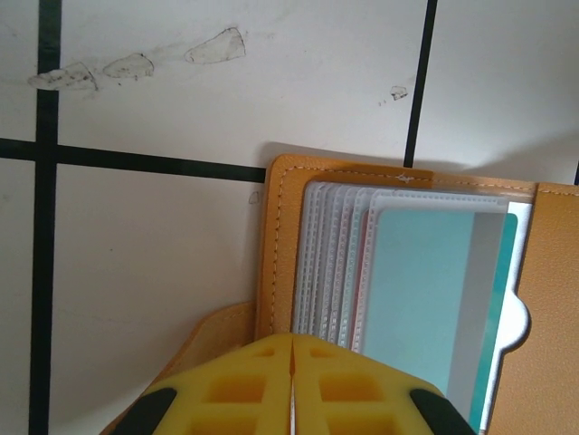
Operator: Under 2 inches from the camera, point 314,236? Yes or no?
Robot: No.
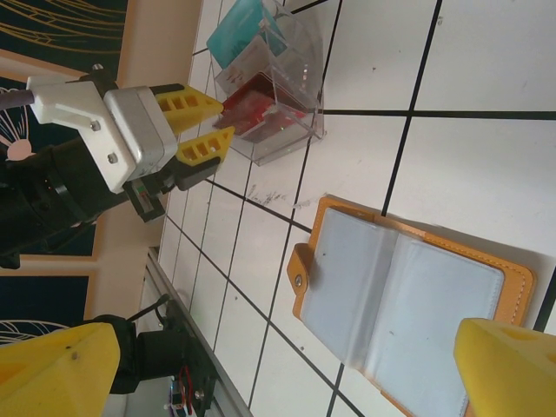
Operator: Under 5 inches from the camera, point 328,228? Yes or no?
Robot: No.
